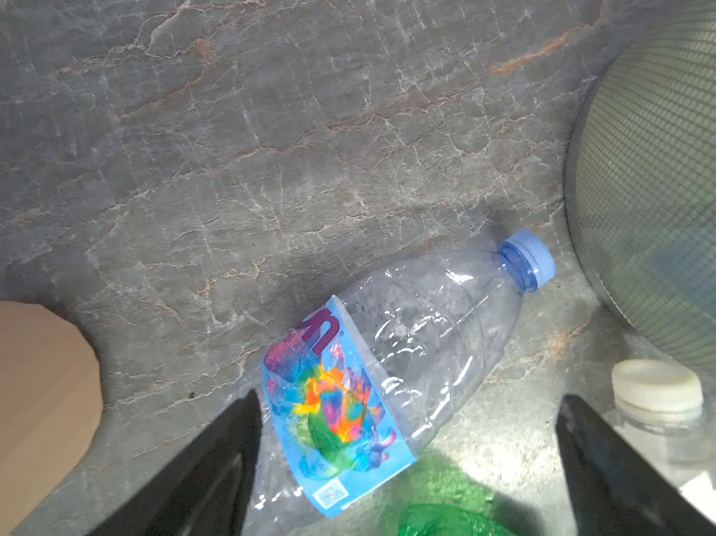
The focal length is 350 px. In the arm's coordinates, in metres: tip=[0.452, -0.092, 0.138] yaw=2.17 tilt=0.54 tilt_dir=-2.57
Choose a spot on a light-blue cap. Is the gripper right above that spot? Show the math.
Light-blue cap: pixel (527, 244)
Spot straight below the gripper: (395, 344)
Offset right in the image ≈ 0.073 m
Offset up in the image ≈ 0.046 m
Image right, in the arm's axes = (cos(yaw), sin(yaw)) = (cos(2.17), sin(2.17)) = (-0.564, 0.826)
Image up, in the arm's axes = (-sin(yaw), cos(yaw)) = (-0.826, -0.564)
Move = offset right × image right + offset up × image up = 0.073 × (-0.564, 0.826) + 0.046 × (-0.826, -0.564) = (-0.079, 0.034) m
Target = tip + move = (0.452, -0.092) + (-0.079, 0.034) = (0.373, -0.058) m
Distance to move = √((-0.079)² + 0.034²) = 0.086 m
Lined up (within 0.02 m)? 0.086 ≥ 0.02, so no
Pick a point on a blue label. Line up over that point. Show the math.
Blue label: pixel (344, 447)
Spot straight below the gripper: (395, 344)
Offset right in the image ≈ -0.023 m
Offset up in the image ≈ -0.039 m
Image right, in the arm's axes = (cos(yaw), sin(yaw)) = (cos(2.17), sin(2.17)) = (-0.564, 0.826)
Image up, in the arm's axes = (-sin(yaw), cos(yaw)) = (-0.826, -0.564)
Move = offset right × image right + offset up × image up = -0.023 × (-0.564, 0.826) + (-0.039) × (-0.826, -0.564) = (0.045, 0.003) m
Target = tip + move = (0.452, -0.092) + (0.045, 0.003) = (0.497, -0.089) m
Distance to move = √(0.045² + 0.003²) = 0.045 m
Lined up to begin with (within 0.02 m)? 0.045 ≥ 0.02, so no
